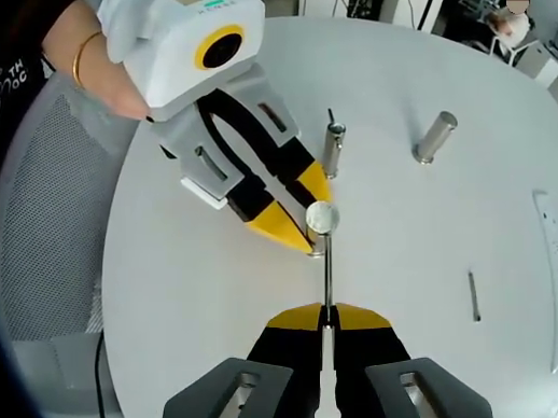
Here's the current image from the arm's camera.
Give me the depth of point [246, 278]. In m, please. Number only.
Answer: 0.181
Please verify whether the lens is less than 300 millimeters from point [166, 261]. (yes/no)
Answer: Yes.
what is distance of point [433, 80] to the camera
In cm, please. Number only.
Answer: 25.9
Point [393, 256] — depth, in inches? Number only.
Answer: 6.9
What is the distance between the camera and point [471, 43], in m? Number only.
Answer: 1.094
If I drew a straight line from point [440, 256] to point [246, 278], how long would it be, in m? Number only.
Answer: 0.174
